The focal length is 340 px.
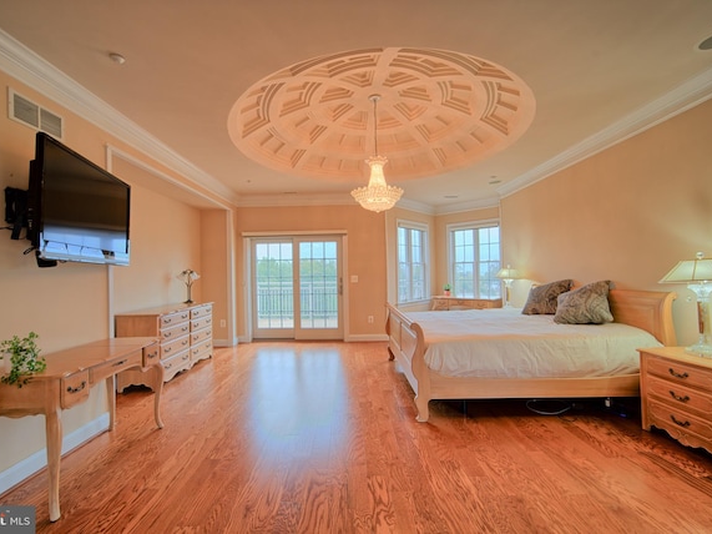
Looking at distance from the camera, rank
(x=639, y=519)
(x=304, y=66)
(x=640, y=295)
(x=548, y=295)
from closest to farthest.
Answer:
(x=639, y=519)
(x=304, y=66)
(x=640, y=295)
(x=548, y=295)

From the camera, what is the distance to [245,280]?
19.8 feet

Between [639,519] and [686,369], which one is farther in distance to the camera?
[686,369]

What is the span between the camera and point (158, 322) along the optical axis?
3492 mm

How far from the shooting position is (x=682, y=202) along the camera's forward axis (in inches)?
113

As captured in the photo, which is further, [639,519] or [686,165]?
[686,165]

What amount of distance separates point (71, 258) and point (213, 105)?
1.60 meters

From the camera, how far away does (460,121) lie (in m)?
3.86

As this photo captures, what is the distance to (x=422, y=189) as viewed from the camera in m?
5.76

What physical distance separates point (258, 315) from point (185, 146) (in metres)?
3.39

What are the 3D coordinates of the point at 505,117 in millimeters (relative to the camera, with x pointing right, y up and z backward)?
(1531, 1532, -3524)

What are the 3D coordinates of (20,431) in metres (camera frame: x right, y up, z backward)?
(-2.03, -0.99, -2.00)

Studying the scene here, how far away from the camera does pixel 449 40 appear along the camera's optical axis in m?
2.14

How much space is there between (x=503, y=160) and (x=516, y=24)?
2.57 m

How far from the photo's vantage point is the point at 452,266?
7.04 m

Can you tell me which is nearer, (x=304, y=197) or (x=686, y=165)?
(x=686, y=165)

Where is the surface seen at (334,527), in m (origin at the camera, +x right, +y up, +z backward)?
(-0.10, -1.24, -1.62)

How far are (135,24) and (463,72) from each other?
2334 millimetres

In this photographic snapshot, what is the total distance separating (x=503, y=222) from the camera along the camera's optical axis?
5.89m

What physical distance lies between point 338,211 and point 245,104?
308 cm

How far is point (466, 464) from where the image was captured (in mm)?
2163

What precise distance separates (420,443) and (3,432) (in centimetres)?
256

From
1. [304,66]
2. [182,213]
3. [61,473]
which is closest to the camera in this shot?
[61,473]
